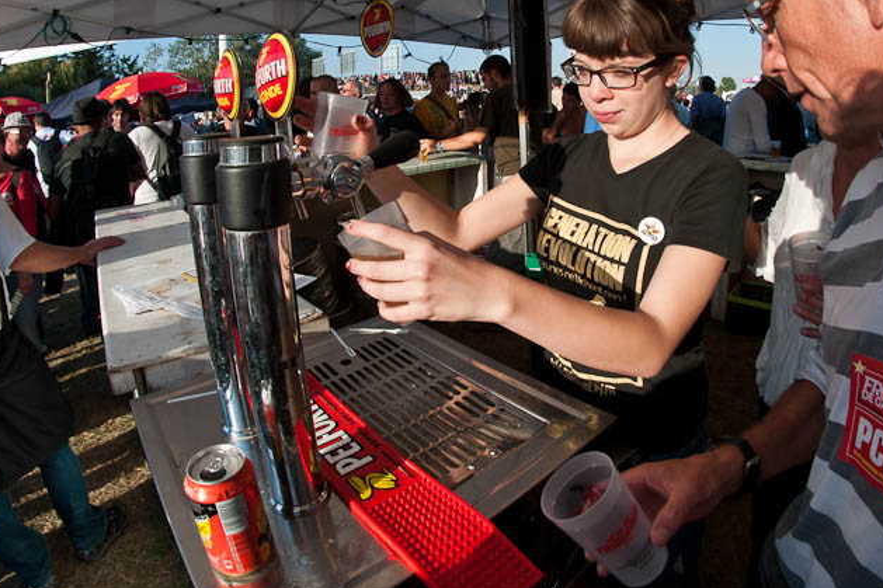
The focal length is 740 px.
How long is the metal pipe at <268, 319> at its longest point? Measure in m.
0.361 m
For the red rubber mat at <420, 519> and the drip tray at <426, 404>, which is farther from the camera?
the drip tray
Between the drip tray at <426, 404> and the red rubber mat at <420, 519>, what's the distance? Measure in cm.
22.7 cm
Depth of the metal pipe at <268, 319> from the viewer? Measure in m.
0.709 m
